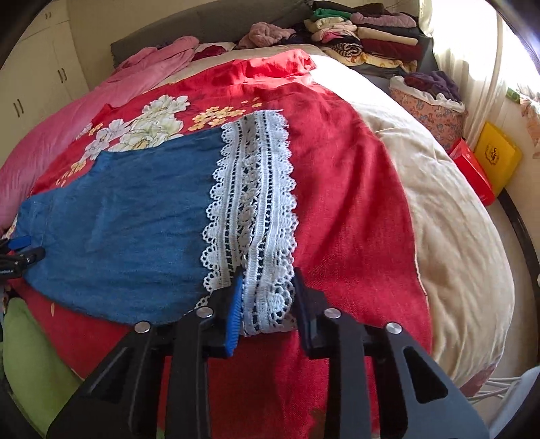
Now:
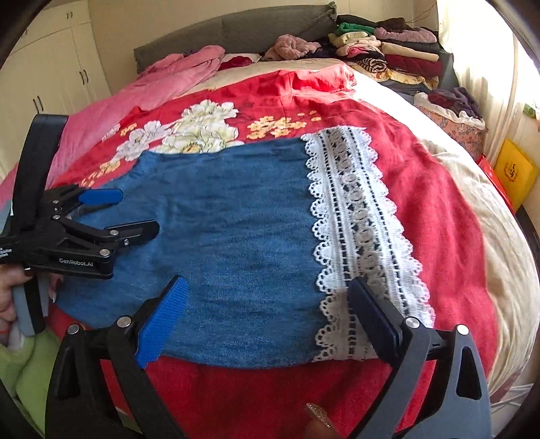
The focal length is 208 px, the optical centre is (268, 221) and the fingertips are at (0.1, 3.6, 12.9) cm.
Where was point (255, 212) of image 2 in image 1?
[167, 197]
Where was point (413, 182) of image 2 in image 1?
[330, 158]
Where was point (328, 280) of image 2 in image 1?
[211, 256]
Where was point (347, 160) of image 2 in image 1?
[254, 144]
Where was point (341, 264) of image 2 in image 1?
[223, 242]
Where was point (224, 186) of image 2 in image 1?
[150, 177]
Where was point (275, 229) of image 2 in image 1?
[178, 211]
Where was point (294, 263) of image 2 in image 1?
[186, 242]
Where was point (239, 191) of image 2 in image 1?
[160, 181]
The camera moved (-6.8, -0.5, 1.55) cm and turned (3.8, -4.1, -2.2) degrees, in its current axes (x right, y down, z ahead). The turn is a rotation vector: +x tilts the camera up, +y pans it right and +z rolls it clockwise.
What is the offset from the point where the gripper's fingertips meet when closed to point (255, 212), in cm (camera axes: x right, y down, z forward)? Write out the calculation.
In image 1: (167, 197)
Lens distortion: too large to triangulate
Depth by eye ~ 16.3 cm
Right of the camera = (x - centre x) * depth / focal length = (255 - 268) * 16.3 / 208 = -1.0 cm
Down from the camera = (y - centre y) * depth / focal length = (212 - 221) * 16.3 / 208 = -0.7 cm
From the fingertips = (right, down, depth) - fingertips = (-1.0, -0.7, 16.3) - (0.1, 3.6, 12.9) = (-1.1, -4.3, 3.4) cm
Between the fingers? no
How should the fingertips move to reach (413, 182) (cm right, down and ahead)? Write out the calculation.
In image 1: (330, 158)
Lens distortion: too large to triangulate
Depth by eye ~ 16.4 cm
Right of the camera ~ 14.2 cm
Down from the camera ~ -3.9 cm
From the fingertips = (right, down, depth) - fingertips = (14.2, -3.9, 16.4) - (0.1, 3.6, 12.9) = (14.1, -7.5, 3.5) cm
Between the fingers? no
